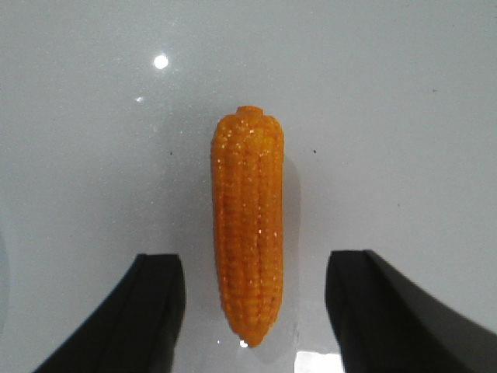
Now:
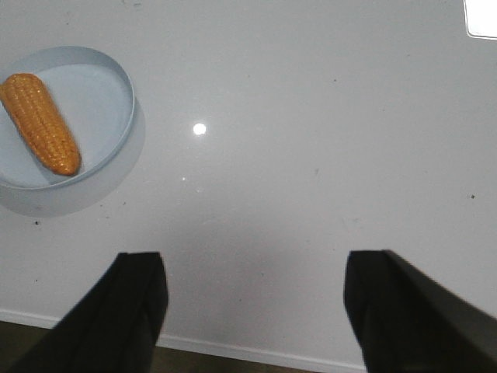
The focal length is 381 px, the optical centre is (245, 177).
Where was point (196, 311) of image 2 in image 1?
out of view
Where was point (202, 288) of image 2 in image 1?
out of view
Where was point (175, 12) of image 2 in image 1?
[36, 35]
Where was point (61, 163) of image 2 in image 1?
out of view
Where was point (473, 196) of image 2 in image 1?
out of view
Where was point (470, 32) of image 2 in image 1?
out of view
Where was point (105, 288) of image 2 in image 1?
on the gripper
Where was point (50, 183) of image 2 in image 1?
out of view
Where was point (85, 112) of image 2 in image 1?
out of view
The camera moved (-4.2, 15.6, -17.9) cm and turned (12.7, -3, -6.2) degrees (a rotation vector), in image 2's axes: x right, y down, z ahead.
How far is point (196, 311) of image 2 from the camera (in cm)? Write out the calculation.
In image 1: out of view, so can't triangulate
Estimated depth ≈ 34.2 cm
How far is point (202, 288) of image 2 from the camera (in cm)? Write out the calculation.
In image 1: out of view, so can't triangulate
Estimated depth ≈ 35.0 cm
